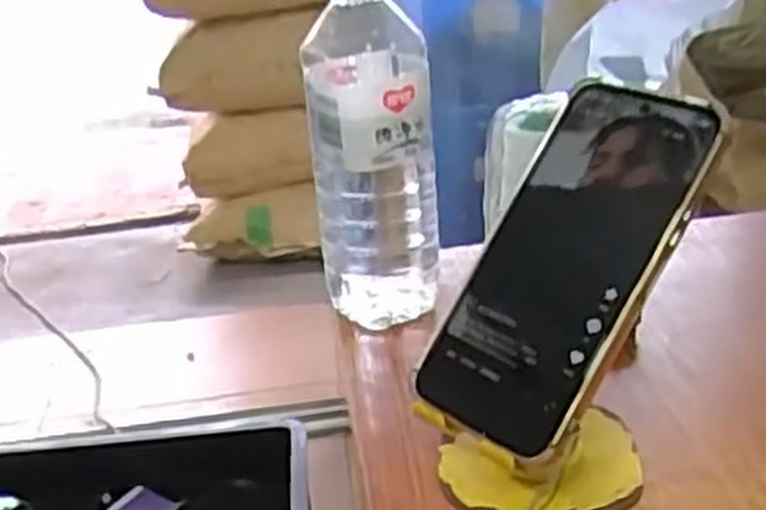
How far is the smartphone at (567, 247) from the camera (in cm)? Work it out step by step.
Opposite edges: (666, 96), (478, 435)
Actual size across the view ~ 16.8 cm
Size in the image = sqrt((666 - 478)**2 + (435 - 96)**2) = 388 px
Focal length ~ 990 px
Depth = focal length * actual size / size in the image = 990 * 16.8 / 388 = 42.9 cm
